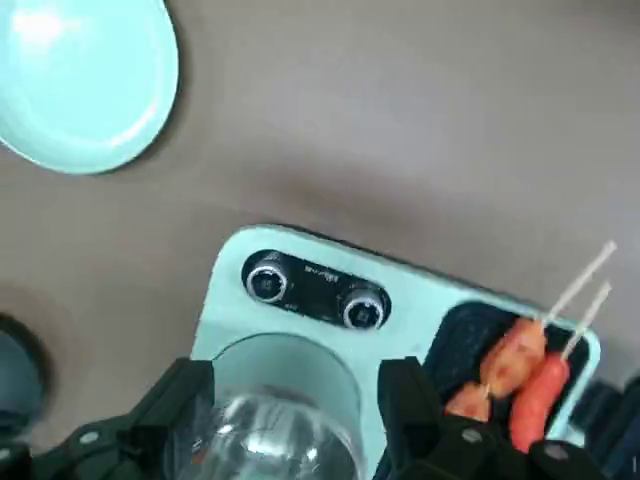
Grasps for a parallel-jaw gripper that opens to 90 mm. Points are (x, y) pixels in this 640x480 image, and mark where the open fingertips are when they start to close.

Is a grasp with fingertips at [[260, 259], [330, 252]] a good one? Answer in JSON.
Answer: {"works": false, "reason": "finger_hits_object"}

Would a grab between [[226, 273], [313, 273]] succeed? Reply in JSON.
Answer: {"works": true}

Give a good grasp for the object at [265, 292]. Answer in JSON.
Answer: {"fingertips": [[241, 263], [297, 292]]}

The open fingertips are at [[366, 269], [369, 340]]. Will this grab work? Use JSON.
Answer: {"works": false, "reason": "blocked"}

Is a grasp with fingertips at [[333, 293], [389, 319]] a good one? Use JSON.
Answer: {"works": true}

